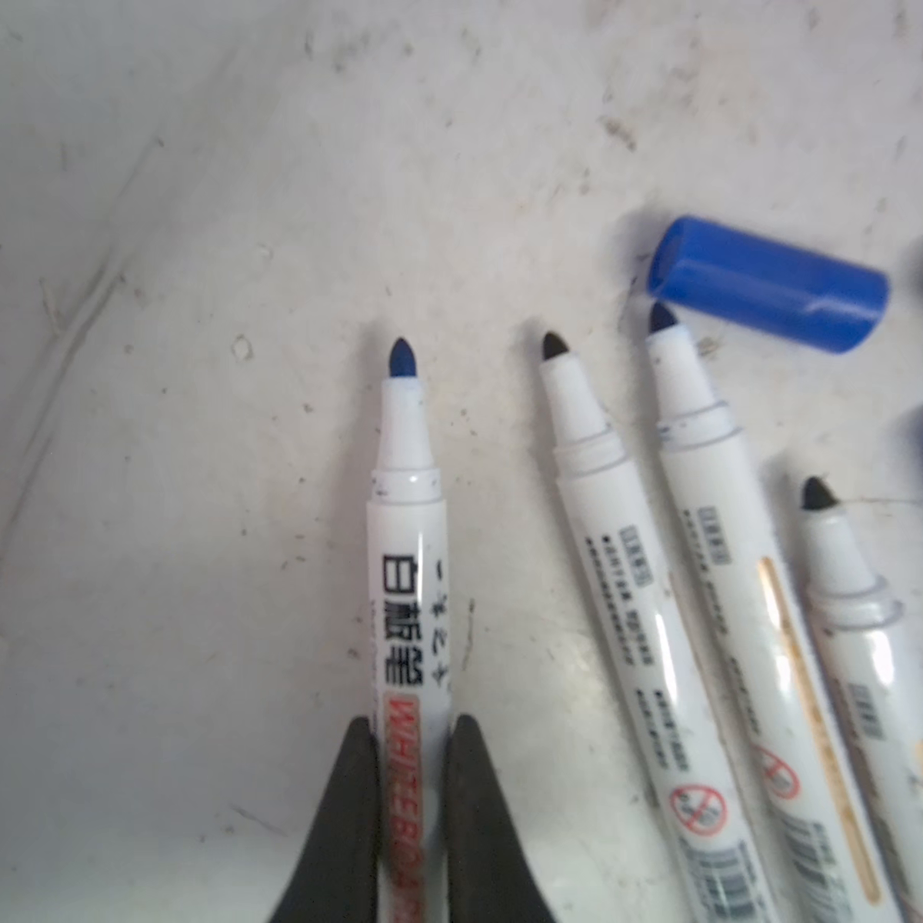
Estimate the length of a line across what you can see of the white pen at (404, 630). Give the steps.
Real span ≈ 1.2 cm
Opposite edges: (374, 631), (448, 629)
Span in the image = √((448 − 374)² + (631 − 629)²) = 74 px
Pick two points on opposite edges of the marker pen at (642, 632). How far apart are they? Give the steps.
Real span ≈ 1.3 cm
Opposite edges: (608, 644), (682, 620)
Span in the image = √((682 − 608)² + (644 − 620)²) = 78 px
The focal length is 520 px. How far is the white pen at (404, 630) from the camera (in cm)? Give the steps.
Depth = focal length × real span / span in the image = 520 × 1.2 / 74 = 8.4 cm
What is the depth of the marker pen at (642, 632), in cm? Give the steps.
Depth = focal length × real span / span in the image = 520 × 1.3 / 78 = 8.7 cm
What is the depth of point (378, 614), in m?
0.09
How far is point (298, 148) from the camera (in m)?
0.10
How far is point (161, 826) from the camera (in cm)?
10.5
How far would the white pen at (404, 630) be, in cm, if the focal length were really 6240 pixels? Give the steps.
Depth = focal length × real span / span in the image = 6240 × 1.2 / 74 = 101.2 cm
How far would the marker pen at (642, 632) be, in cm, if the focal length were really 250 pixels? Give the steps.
Depth = focal length × real span / span in the image = 250 × 1.3 / 78 = 4.2 cm
